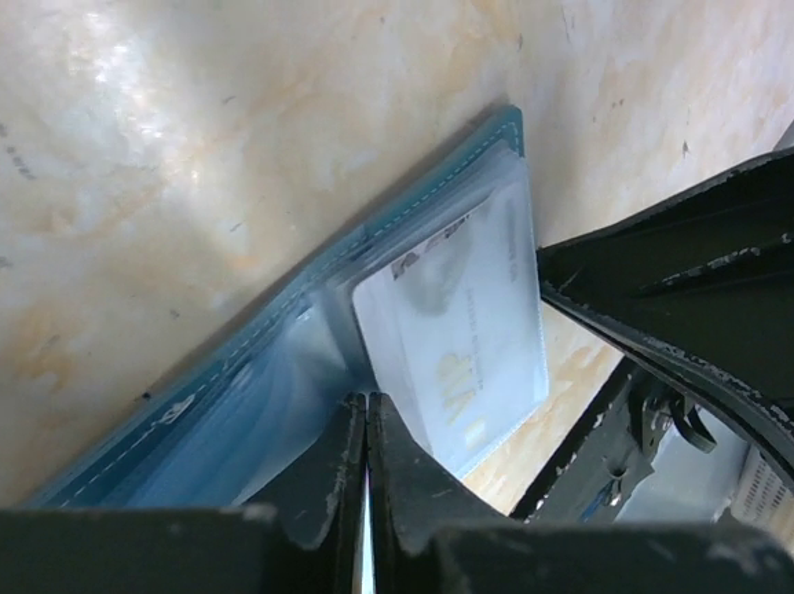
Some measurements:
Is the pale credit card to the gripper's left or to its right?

Right.

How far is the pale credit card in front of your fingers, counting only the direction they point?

2.0cm.

